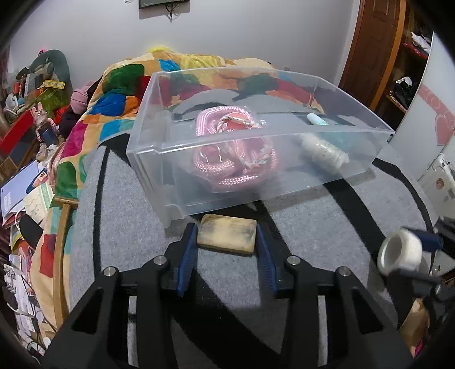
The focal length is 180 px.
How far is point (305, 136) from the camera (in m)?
0.10
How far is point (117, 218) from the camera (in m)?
0.12
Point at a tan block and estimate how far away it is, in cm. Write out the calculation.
Location: (226, 232)
Endpoints: (224, 253), (229, 216)
Size in pixels = √((229 - 224)² + (253 - 216)²) = 37 px
Real size ≈ 2.6 cm
Depth = focal length × real size / size in pixels = 180 × 2.6 / 37 = 12.6 cm
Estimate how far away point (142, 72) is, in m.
0.46
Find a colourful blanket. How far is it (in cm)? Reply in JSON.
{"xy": [119, 93], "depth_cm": 43.5}
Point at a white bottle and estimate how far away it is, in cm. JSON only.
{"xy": [324, 150], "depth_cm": 11.5}
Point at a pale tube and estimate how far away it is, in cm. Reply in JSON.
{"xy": [317, 119], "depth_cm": 23.0}
